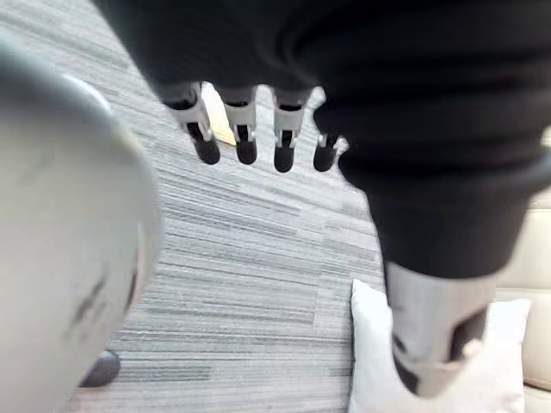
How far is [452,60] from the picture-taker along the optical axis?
4.1cm

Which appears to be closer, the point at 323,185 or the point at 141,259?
the point at 141,259

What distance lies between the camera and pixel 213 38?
63 mm

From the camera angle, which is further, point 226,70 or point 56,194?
point 56,194

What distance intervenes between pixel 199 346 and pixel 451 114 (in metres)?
0.574

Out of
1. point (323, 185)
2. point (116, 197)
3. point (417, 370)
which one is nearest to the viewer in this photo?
point (417, 370)

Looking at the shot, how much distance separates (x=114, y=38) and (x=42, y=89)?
1.654 ft

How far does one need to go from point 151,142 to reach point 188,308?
33.4 cm

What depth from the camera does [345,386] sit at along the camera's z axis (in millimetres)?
645

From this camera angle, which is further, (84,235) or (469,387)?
(469,387)

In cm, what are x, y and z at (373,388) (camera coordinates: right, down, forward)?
(22.4, 43.1, 65.3)

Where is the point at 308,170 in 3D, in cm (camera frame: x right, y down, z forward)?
(6.6, -11.6, 67.7)

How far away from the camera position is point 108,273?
14.2 centimetres

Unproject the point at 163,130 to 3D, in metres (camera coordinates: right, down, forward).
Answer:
(-0.242, -0.172, 0.526)

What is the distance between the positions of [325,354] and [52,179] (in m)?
0.659

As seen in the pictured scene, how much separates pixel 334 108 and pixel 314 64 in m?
0.012

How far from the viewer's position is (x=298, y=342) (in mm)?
607

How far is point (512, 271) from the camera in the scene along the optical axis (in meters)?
0.648

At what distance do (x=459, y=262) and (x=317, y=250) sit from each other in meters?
0.618

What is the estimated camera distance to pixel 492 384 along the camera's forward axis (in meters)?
0.515

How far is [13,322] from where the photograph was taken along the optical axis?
0.098 meters

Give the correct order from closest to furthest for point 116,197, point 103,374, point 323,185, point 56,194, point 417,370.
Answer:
point 417,370, point 56,194, point 116,197, point 103,374, point 323,185

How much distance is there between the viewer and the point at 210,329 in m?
0.523
